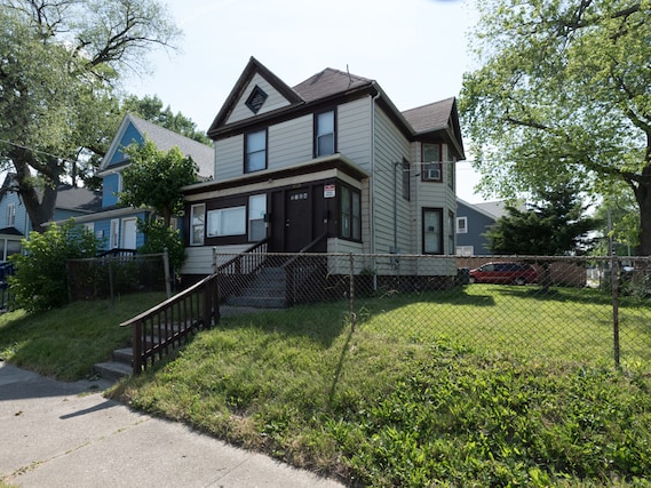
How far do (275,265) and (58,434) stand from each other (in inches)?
252

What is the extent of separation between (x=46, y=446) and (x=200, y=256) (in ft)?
30.2

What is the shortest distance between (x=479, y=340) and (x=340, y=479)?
292cm

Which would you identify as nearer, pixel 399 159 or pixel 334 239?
pixel 334 239

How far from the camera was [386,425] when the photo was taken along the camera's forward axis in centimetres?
352

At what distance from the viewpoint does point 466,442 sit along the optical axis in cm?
319

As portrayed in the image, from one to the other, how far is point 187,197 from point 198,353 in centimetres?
861

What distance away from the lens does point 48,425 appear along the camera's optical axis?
4121 millimetres

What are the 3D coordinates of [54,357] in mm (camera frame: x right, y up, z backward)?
(-4986, -2079, -6663)

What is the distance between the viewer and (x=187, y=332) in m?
6.19

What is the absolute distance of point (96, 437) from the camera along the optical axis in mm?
3793

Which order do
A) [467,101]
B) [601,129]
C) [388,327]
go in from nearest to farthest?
[388,327] → [601,129] → [467,101]

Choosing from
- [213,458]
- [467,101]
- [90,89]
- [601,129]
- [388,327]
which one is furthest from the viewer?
[90,89]

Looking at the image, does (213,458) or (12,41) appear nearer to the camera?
(213,458)

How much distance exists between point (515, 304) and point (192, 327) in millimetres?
6915

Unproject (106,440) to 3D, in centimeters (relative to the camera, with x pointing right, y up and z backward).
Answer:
(-223, -200, -371)

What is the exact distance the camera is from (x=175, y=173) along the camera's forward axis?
1257cm

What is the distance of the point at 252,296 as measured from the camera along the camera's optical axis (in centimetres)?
850

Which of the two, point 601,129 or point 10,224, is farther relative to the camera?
point 10,224

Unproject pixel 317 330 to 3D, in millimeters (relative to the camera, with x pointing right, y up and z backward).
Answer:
(-130, -1358, -5808)

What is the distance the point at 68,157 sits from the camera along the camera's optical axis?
74.0 feet

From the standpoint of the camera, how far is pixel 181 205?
42.3ft

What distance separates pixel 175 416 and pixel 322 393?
1.71 meters
